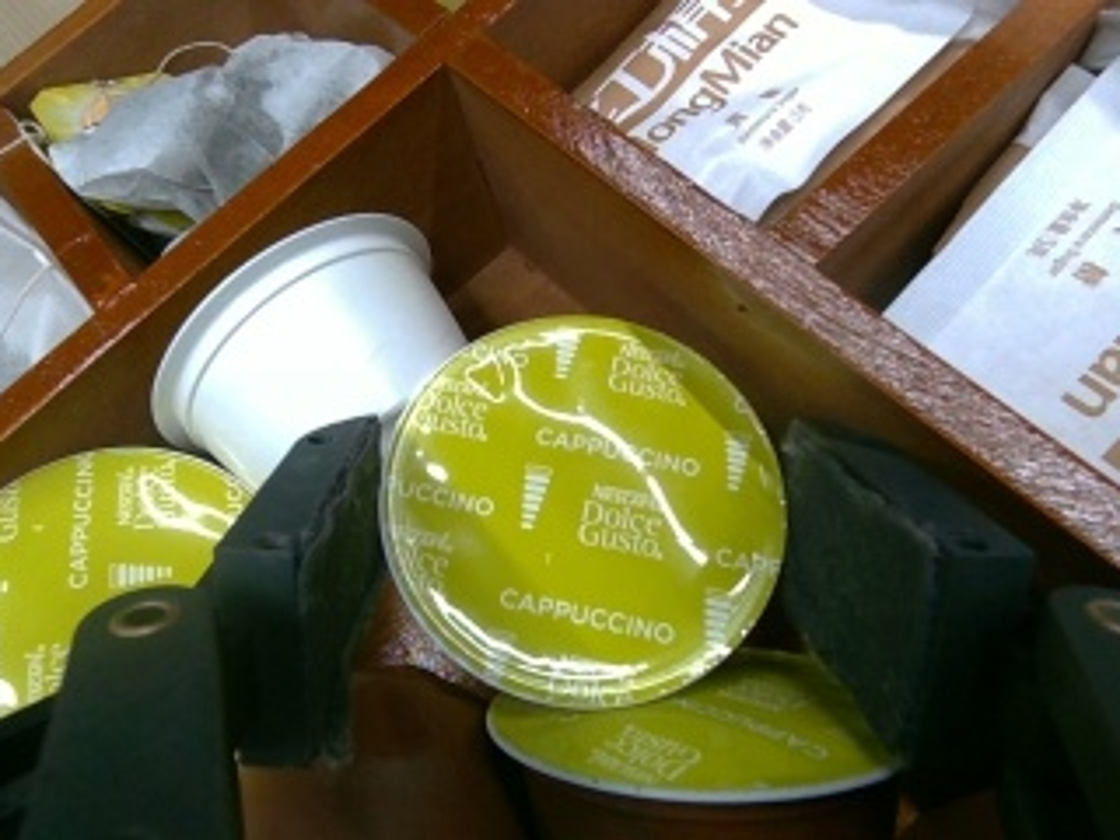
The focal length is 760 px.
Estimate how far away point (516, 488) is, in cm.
8.5
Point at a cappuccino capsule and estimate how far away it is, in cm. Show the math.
Position in the image: (579, 509)
Endpoints: (383, 511), (785, 511)
Size in pixels = 785 − 383 = 402 px
True size ≈ 4.5 cm
Depth = focal length × true size / size in pixels = 760 × 4.5 / 402 = 8.5 cm
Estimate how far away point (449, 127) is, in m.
0.12
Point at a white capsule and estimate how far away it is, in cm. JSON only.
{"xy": [299, 344], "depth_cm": 10.8}
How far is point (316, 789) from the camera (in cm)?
7.3
